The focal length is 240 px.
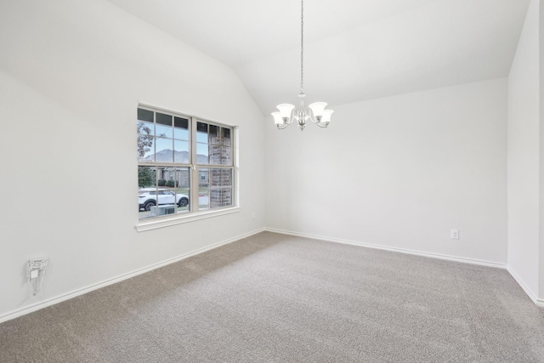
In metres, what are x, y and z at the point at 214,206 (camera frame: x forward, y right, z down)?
(3.98, -0.97, 0.41)

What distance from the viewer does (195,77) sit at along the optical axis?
337 centimetres

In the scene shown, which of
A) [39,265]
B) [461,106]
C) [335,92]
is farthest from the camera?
[335,92]

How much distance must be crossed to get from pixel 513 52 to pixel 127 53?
430 cm

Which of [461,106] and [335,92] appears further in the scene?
[335,92]

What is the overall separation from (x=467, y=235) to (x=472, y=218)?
236 millimetres

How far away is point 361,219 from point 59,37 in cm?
427

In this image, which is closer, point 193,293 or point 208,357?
point 208,357

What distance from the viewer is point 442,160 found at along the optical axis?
128 inches

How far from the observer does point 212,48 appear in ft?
10.7

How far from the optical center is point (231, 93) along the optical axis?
13.1 feet

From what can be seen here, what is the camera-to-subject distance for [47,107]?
2088 millimetres

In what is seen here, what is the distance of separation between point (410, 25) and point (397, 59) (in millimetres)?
445

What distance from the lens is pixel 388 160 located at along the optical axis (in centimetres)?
363

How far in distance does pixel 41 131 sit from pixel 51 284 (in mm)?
1364

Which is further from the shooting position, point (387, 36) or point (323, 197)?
point (323, 197)

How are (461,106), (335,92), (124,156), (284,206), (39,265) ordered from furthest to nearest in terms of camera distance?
(284,206), (335,92), (461,106), (124,156), (39,265)

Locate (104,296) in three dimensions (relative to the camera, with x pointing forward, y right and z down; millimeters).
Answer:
(2279, -1608, 1105)

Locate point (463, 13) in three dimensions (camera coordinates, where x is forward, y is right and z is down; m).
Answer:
(2.41, 1.95, -1.71)

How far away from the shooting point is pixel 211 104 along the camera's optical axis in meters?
3.65

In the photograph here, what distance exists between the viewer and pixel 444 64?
2938 mm

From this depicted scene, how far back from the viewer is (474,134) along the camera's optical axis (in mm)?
3062

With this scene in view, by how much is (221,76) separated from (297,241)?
302 centimetres
